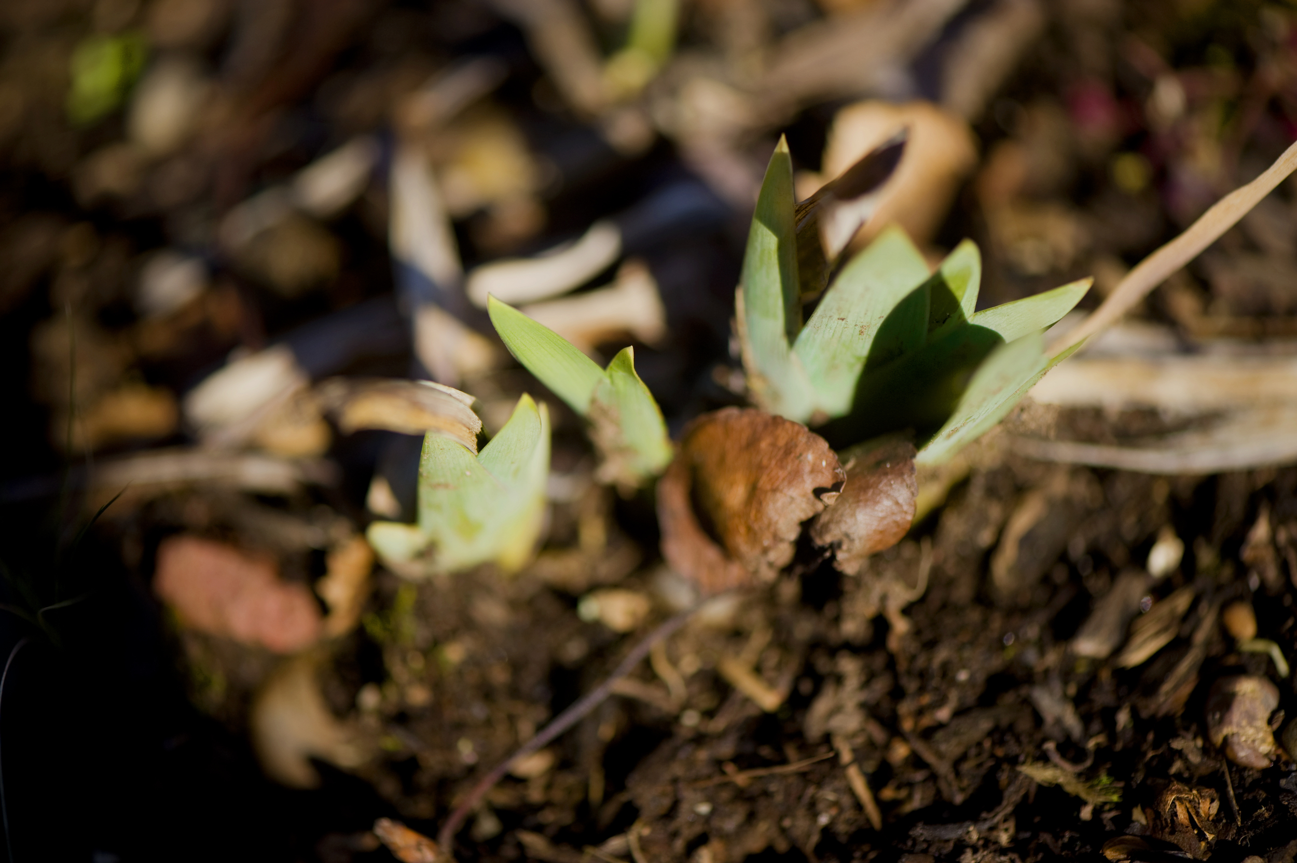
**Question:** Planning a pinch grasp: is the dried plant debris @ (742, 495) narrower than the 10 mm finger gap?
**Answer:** nope

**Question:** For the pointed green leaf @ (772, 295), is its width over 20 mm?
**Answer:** nope

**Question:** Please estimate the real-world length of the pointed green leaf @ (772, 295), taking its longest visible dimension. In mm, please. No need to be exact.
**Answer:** 40 mm

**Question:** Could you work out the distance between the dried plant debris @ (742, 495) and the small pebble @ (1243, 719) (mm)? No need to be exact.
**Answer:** 79 mm

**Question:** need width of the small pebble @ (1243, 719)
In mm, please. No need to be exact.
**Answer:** 11 mm

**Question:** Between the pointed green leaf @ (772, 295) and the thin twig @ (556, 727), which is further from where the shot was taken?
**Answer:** the thin twig

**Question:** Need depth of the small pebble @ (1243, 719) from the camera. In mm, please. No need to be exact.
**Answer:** 129 mm

